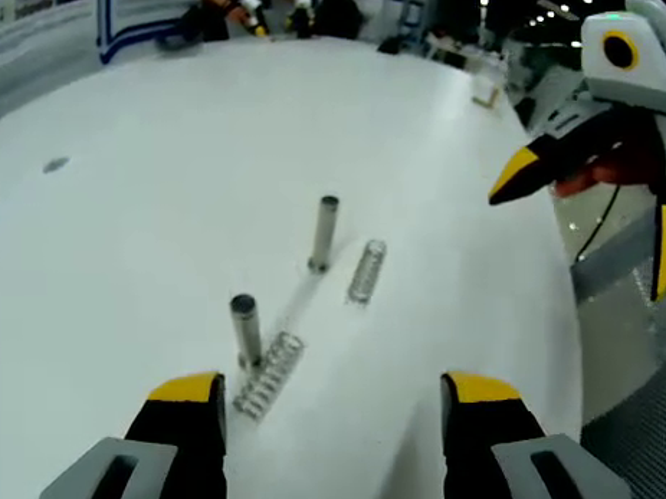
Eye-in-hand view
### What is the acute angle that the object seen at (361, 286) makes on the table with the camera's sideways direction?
70°

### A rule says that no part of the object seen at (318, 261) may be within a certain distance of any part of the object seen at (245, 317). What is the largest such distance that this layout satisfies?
74 mm

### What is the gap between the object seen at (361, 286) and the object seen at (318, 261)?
19 mm

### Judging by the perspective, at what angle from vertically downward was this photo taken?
46°

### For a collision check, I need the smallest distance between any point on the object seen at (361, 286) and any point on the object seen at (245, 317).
72 mm

